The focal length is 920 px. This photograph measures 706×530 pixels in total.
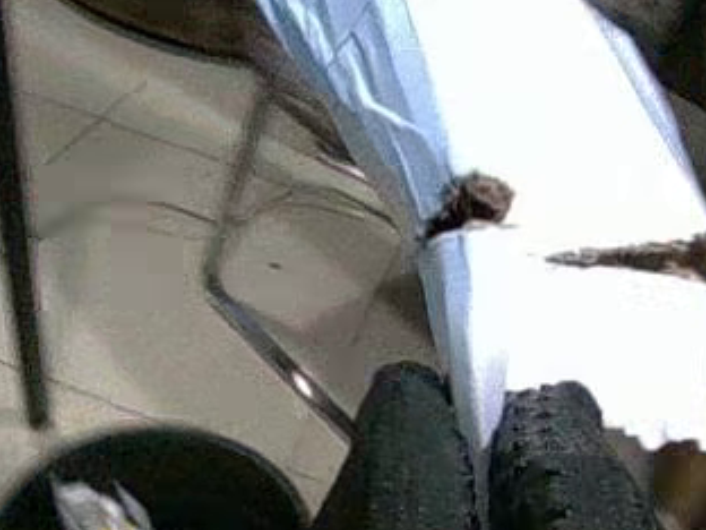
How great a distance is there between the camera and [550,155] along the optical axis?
119 mm

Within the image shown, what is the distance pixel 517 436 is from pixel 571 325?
0.026 m

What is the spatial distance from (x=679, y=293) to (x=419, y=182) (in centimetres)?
4.3

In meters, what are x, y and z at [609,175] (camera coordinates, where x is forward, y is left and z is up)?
(0.122, -0.034, 0.012)

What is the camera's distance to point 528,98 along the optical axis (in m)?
0.123

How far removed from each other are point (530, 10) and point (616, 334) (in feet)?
0.164

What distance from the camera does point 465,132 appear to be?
4.32 inches

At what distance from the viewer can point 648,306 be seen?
12.0cm

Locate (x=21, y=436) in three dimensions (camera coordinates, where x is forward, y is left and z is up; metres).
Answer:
(1.019, 0.363, -0.188)

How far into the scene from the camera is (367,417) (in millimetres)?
87

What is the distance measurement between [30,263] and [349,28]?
0.832 metres

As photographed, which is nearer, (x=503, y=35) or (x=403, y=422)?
(x=403, y=422)

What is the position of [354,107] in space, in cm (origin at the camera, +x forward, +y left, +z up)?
(11.8, 0.0, 2.0)

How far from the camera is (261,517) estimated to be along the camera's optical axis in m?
0.761

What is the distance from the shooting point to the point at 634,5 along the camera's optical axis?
1.218m

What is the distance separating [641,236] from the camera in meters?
0.119

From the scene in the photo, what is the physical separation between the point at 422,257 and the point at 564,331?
19 mm

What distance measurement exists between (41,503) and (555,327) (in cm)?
71.4

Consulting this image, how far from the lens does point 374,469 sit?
0.240 ft
